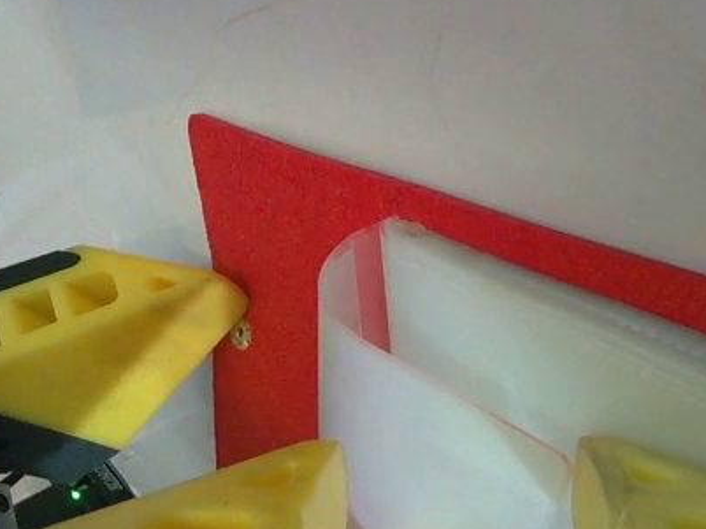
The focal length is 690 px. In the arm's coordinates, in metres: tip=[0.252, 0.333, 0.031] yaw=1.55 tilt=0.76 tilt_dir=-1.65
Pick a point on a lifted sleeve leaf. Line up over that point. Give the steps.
Lifted sleeve leaf: pixel (455, 454)
Going straight down, the gripper lands at: (530, 421)
Error right in the image ≈ -0.013 m
Error up in the image ≈ -0.013 m
Image right, in the arm's axes = (cos(yaw), sin(yaw)) = (cos(1.55), sin(1.55)) = (0.021, 1.000)
Image up, in the arm's axes = (-sin(yaw), cos(yaw)) = (-1.000, 0.021)
Move = error right × image right + error up × image up = -0.013 × (0.021, 1.000) + (-0.013) × (-1.000, 0.021) = (0.013, -0.013) m
New position = tip + move = (0.252, 0.333) + (0.013, -0.013) = (0.265, 0.320) m
Length of the move = √(0.013² + (-0.013)²) = 0.018 m
Already lined up (within 0.02 m)? 0.018 < 0.02, so yes
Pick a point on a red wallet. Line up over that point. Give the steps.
Red wallet: pixel (260, 262)
Going straight down, the gripper lands at: (530, 421)
Error right in the image ≈ -0.080 m
Error up in the image ≈ -0.004 m
Image right, in the arm's axes = (cos(yaw), sin(yaw)) = (cos(1.55), sin(1.55)) = (0.021, 1.000)
Image up, in the arm's axes = (-sin(yaw), cos(yaw)) = (-1.000, 0.021)
Move = error right × image right + error up × image up = -0.080 × (0.021, 1.000) + (-0.004) × (-1.000, 0.021) = (0.002, -0.080) m
New position = tip + move = (0.252, 0.333) + (0.002, -0.080) = (0.254, 0.253) m
Length of the move = √(0.002² + (-0.080)²) = 0.080 m
Already lined up (within 0.02 m)? 0.080 ≥ 0.02, so no
